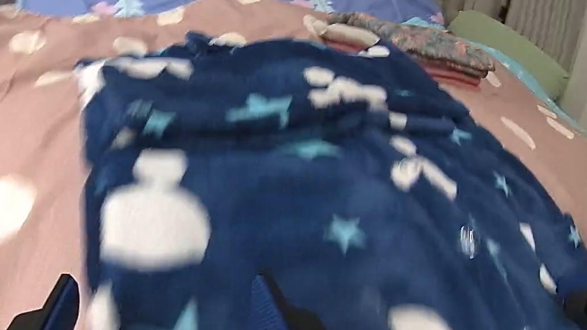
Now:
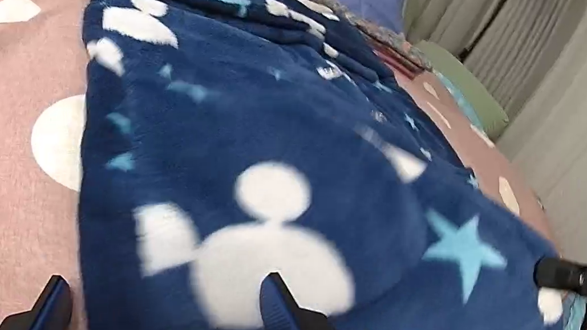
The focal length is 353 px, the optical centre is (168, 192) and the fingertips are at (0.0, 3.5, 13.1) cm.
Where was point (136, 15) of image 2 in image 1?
[144, 200]
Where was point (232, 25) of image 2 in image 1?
[273, 146]
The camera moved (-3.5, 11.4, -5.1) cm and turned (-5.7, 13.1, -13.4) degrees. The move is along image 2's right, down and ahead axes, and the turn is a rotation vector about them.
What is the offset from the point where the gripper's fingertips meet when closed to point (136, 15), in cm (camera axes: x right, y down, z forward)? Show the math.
Same point in image 1: (144, 200)
Lens distortion: too large to triangulate
Depth ≈ 24.6 cm
Right of the camera ≈ -2.5 cm
Down from the camera ≈ -13.5 cm
From the fingertips = (right, down, depth) - fingertips = (-2.5, -13.5, 24.6) - (0.0, 3.5, 13.1) = (-2.5, -17.0, 11.5) cm
Between the fingers? no
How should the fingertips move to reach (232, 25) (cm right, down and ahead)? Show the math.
Same point in image 1: (273, 146)
Lens distortion: too large to triangulate
Depth ≈ 30.1 cm
Right of the camera ≈ 6.0 cm
Down from the camera ≈ -15.6 cm
From the fingertips = (right, down, depth) - fingertips = (6.0, -15.6, 30.1) - (0.0, 3.5, 13.1) = (6.0, -19.1, 17.0) cm
Between the fingers? no
